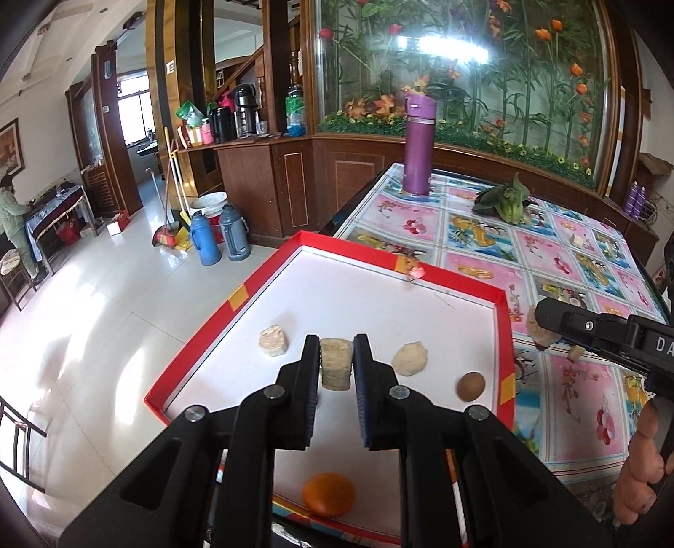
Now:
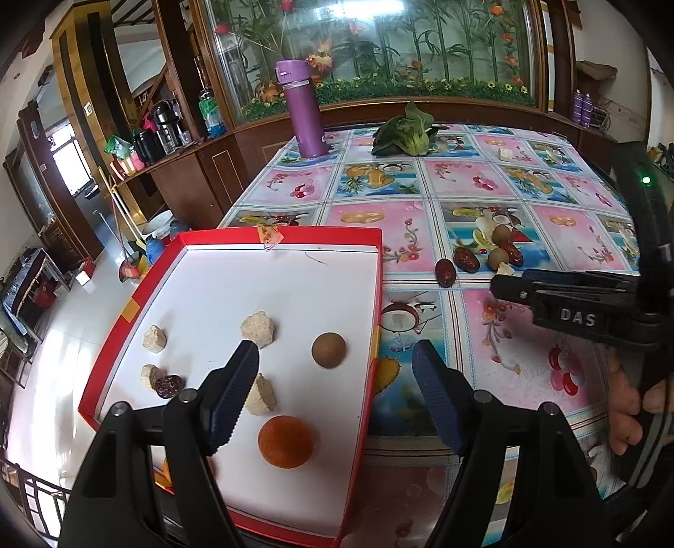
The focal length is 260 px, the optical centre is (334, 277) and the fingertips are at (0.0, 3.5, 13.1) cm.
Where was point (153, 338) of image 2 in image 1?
[277, 340]
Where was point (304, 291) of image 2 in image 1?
[441, 329]
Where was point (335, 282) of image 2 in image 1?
[466, 327]
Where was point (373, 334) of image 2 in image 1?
[504, 380]
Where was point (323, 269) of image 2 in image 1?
[453, 313]
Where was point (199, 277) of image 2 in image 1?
[320, 283]
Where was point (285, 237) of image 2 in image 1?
[426, 274]
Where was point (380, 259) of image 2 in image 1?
[506, 317]
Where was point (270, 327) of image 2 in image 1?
[425, 358]
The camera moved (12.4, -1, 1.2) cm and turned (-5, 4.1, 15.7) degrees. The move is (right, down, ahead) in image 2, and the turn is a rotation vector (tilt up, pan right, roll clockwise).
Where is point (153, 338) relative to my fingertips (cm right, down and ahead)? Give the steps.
Match in image 1: (277, 340)
Lens distortion: too large to triangulate
Estimated depth ≈ 20.0 cm
Right of the camera ≈ -17.3 cm
Down from the camera ≈ 5.8 cm
Offset = (right, down, depth) − fingertips = (-17.3, 5.8, 20.0) − (0.0, 3.5, 13.1) = (-17.3, 2.3, 6.9) cm
Would closing now pinch that exact spot? no
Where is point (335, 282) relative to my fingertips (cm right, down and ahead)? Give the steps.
Match in image 1: (466, 327)
Lens distortion: too large to triangulate
Estimated depth ≈ 24.2 cm
Right of the camera = (x − centre x) × depth ÷ focal length = (335 − 334) × 24.2 ÷ 260 = 0.1 cm
Down from the camera = (y − centre y) × depth ÷ focal length = (282 − 277) × 24.2 ÷ 260 = 0.5 cm
Offset = (right, down, depth) − fingertips = (0.1, 0.5, 24.2) − (0.0, 3.5, 13.1) = (0.1, -3.0, 11.1) cm
Would closing now pinch that exact spot? no
